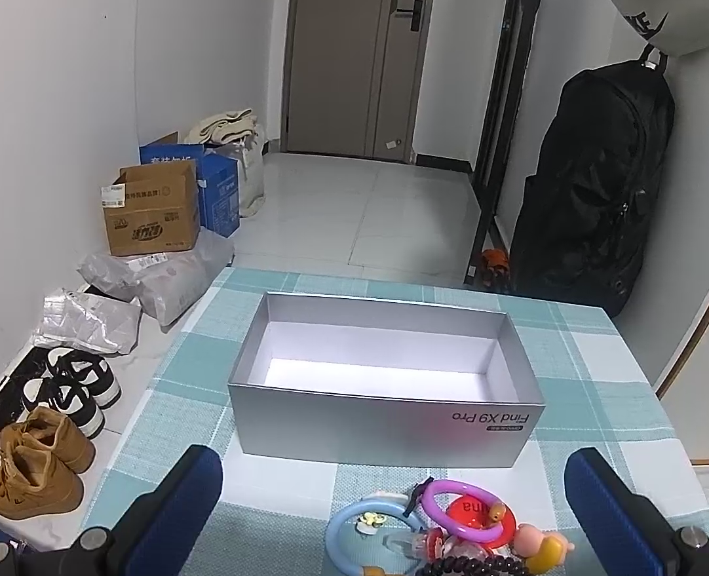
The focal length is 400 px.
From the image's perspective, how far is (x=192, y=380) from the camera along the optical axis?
287 mm

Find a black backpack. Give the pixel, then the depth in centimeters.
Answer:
(589, 188), 47.4 centimeters

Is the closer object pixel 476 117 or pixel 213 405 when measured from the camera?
pixel 213 405

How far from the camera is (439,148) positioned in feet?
7.861

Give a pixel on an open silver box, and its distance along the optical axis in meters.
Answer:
(386, 417), 0.211 meters

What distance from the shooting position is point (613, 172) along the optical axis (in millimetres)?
440

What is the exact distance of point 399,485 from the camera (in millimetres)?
224

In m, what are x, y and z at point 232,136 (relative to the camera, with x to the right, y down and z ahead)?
(-0.442, -0.549, 1.337)

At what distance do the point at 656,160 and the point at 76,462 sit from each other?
42.87 inches

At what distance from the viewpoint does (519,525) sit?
0.186 metres

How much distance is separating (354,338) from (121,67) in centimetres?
120.7

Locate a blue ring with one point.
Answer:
(369, 532)

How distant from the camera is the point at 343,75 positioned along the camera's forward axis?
2.233 meters

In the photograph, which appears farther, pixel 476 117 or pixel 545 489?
pixel 476 117

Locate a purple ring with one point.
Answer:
[461, 499]

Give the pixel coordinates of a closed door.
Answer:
(366, 24)

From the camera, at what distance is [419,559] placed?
18.0 cm

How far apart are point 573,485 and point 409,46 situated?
2511mm

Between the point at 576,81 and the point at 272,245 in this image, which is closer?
the point at 576,81

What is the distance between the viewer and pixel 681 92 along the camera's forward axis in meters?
0.398

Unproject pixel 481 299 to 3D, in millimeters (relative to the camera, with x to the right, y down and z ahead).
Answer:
(134, 11, 415)

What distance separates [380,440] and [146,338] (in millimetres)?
906
